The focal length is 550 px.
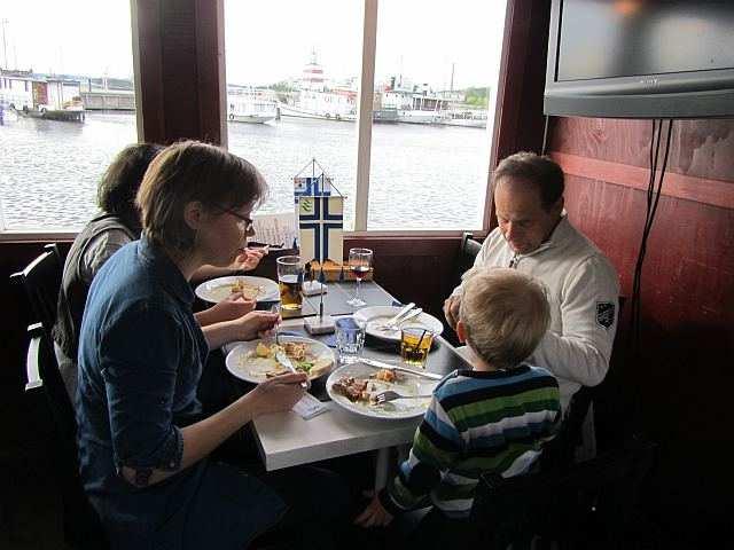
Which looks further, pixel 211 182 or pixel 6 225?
pixel 6 225

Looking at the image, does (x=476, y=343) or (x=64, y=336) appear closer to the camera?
(x=476, y=343)

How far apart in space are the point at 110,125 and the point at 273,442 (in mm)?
1805

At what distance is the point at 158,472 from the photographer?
3.41 feet

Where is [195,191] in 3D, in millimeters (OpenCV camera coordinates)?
(-339, -165, 1079)

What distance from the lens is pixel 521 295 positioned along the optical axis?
3.64 ft

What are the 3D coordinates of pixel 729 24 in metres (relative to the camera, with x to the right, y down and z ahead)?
(0.90, -0.62, 1.35)

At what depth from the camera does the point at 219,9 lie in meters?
2.25

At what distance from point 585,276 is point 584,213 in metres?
1.05

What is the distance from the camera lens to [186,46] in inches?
87.4

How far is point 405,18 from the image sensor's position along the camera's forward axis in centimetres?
248

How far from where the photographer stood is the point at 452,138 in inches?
109

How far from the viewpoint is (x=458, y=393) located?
3.52 ft

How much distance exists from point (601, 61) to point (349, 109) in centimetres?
113

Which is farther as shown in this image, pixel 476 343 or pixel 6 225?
pixel 6 225

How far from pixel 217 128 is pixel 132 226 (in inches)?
31.8

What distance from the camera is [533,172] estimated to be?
160cm

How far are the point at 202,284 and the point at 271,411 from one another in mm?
1024

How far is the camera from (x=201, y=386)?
1.51 m

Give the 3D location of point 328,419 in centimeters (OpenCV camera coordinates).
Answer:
(-8, 32, 118)

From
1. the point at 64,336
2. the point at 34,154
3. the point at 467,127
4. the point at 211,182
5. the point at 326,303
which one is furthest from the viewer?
the point at 467,127

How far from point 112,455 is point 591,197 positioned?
83.0 inches

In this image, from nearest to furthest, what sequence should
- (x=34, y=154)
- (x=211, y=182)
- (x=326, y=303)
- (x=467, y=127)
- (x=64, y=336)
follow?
(x=211, y=182)
(x=64, y=336)
(x=326, y=303)
(x=34, y=154)
(x=467, y=127)
